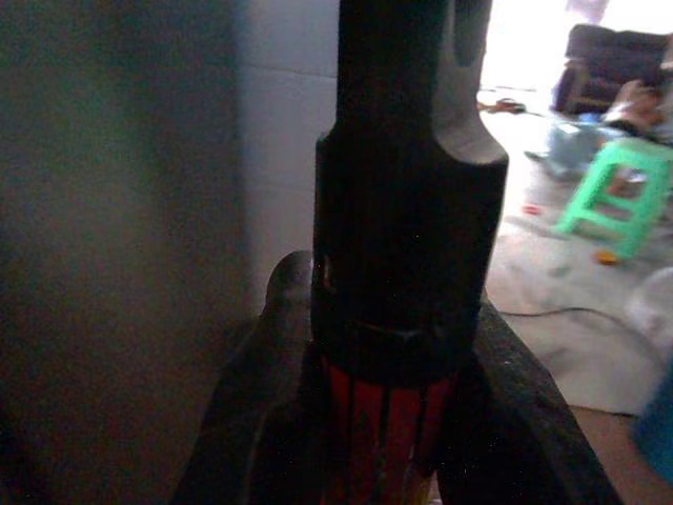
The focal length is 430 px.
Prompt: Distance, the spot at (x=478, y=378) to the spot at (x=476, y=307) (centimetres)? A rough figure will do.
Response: 1cm

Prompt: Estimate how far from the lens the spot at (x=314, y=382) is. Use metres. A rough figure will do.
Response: 0.06m

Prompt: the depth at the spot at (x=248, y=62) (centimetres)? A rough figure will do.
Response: 73cm

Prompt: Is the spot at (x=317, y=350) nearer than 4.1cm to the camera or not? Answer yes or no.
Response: no

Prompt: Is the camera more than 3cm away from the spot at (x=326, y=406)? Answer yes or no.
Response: yes

